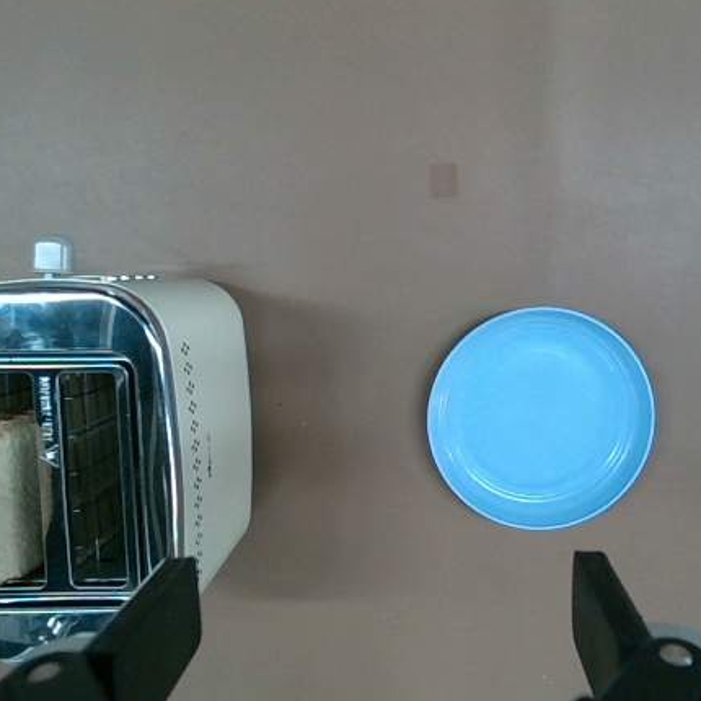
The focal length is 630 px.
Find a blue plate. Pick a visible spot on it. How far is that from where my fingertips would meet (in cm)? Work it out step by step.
Where the fingertips would meet: at (391, 568), depth: about 16.4 cm
Blue plate: at (540, 419), depth: about 56.5 cm
Ahead = object depth - fingertip depth = 56.5 - 16.4 = 40.1 cm
Right of the fingertips: about 10.8 cm
Down from the fingertips: about 1.8 cm
Distance = sqrt(ahead^2 + right^2 + down^2) = sqrt(40.1^2 + 10.8^2 + 1.8^2) = 41.6 cm
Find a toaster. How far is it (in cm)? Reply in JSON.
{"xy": [126, 364], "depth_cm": 38.3}
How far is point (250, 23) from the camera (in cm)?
53.7
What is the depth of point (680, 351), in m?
0.568
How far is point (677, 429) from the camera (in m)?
0.574
